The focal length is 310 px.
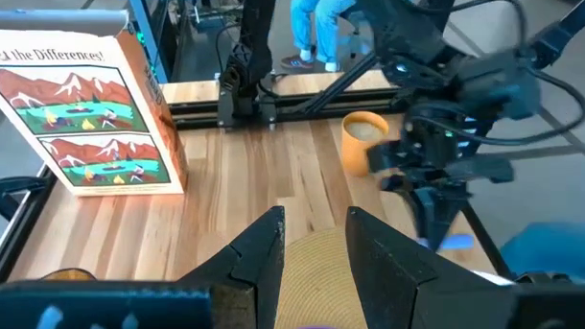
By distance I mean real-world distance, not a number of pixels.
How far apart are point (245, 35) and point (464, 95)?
375 millimetres

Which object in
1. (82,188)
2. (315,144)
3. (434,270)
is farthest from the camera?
(315,144)

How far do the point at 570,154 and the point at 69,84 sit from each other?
2419mm

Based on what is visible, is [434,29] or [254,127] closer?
[434,29]

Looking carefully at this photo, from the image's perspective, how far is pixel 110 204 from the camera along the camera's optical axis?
54.2cm

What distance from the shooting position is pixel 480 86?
31.4 centimetres

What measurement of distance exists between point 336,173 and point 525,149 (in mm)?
1842

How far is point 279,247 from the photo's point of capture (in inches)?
3.41

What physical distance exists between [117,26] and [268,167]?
1.113 feet

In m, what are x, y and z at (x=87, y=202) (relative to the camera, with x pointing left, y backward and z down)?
(0.364, -0.546, 0.068)

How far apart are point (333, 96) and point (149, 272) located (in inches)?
18.68

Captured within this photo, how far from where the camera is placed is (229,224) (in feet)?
1.69

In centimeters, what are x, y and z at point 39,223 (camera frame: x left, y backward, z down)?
(42.7, -51.7, 10.0)

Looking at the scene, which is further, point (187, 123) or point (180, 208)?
point (187, 123)

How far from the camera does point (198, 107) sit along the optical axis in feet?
2.30

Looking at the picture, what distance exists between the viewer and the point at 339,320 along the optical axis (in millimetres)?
414

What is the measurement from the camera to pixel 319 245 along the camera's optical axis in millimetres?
488

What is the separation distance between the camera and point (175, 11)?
241.8 cm

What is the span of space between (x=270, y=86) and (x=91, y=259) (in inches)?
19.84

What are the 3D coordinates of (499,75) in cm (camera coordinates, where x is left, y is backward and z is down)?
(-20.4, -30.5, -8.8)

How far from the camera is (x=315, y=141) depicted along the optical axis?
653mm

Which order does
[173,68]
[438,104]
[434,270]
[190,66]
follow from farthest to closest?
[190,66] → [173,68] → [438,104] → [434,270]

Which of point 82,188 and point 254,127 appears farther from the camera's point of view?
point 254,127
